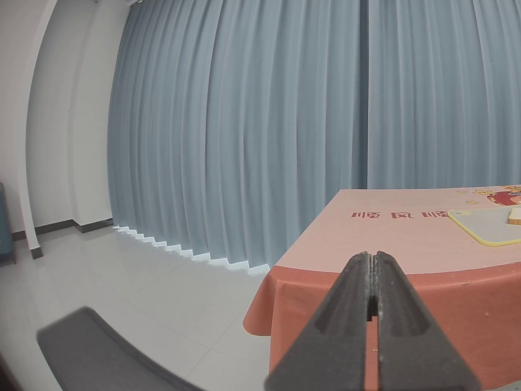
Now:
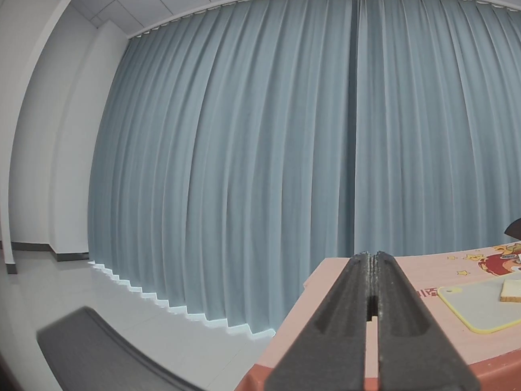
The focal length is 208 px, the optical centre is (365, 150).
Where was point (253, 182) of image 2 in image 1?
[268, 127]
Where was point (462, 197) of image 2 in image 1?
[473, 141]
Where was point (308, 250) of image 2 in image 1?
[323, 189]
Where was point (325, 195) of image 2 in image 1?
[339, 136]
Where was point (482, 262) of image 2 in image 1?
[491, 196]
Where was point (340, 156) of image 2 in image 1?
[353, 98]
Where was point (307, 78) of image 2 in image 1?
[317, 22]
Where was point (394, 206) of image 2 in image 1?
[406, 147]
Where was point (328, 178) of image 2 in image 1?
[342, 120]
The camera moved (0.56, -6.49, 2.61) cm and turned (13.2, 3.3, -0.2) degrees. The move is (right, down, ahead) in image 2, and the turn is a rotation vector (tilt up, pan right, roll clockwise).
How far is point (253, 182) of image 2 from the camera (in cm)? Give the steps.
In image 1: (268, 127)
Lens distortion: too large to triangulate
Depth by eye ~ 125.1 cm
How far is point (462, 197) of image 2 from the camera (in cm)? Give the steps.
In image 1: (473, 141)
Lens distortion: too large to triangulate
Depth by eye ~ 126.0 cm
